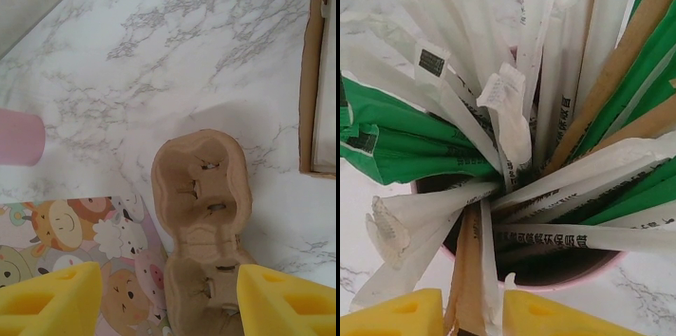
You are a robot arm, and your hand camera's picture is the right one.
How big is the gap between the gripper tips and the brown stick located at (470, 280) in millimetres?
about 17 millimetres
